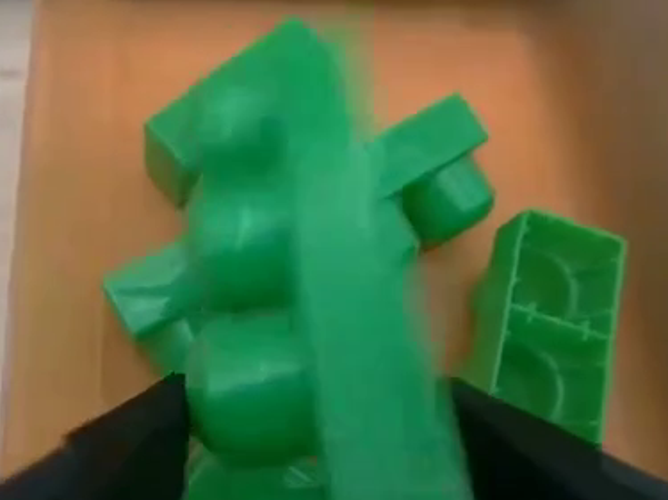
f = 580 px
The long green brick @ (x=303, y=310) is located 1.7 cm from the end effector's fingertips.
